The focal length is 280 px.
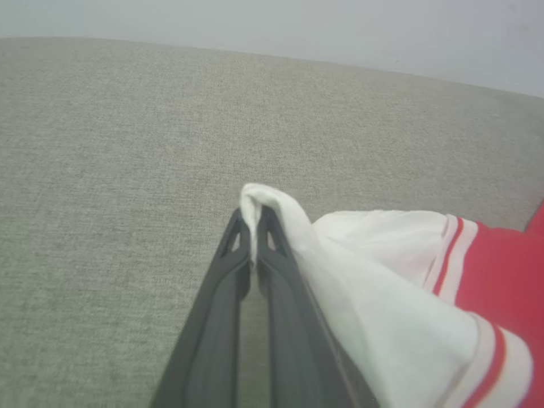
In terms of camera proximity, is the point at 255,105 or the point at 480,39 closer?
the point at 255,105

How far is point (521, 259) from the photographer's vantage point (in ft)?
0.54

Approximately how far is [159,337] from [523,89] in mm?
849

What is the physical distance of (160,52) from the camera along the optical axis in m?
0.32

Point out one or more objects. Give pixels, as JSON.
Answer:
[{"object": "garment", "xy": [384, 272]}]

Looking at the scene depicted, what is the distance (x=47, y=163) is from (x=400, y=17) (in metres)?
0.59

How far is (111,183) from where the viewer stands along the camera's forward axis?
16.8 cm

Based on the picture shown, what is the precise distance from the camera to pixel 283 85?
0.29 m

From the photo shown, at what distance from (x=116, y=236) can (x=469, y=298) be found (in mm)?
190

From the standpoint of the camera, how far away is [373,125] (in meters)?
0.25

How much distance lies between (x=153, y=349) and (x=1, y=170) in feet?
0.50

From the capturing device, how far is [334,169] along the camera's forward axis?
205 mm

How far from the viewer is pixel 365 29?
503 mm

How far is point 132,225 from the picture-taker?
0.15 meters

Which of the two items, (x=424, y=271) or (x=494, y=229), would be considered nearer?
(x=424, y=271)

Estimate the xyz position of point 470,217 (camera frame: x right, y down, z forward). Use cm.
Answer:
(13.9, 0.9, 19.4)

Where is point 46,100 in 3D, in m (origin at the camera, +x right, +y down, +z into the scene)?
(-0.189, -0.087, 0.217)

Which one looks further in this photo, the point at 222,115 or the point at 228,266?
the point at 222,115
